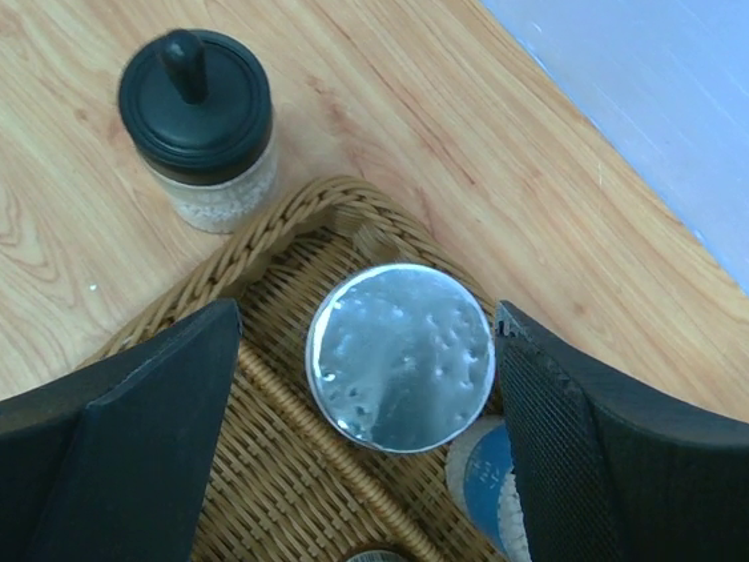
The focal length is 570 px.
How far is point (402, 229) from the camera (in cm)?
28.4
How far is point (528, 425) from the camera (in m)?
0.106
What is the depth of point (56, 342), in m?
0.304
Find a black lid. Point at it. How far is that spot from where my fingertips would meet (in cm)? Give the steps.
Where the fingertips would meet: at (360, 314), depth ≈ 14.9 cm
Black lid: at (194, 89), depth ≈ 21.9 cm
Ahead = object depth - fingertip depth = 21.9 - 14.9 = 7.0 cm
Right of the fingertips ≈ -6.6 cm
Down from the fingertips ≈ -7.7 cm
Straight-line distance = √(ahead² + right² + down²) = √(7.0² + (-6.6)² + (-7.7)²) = 12.3 cm
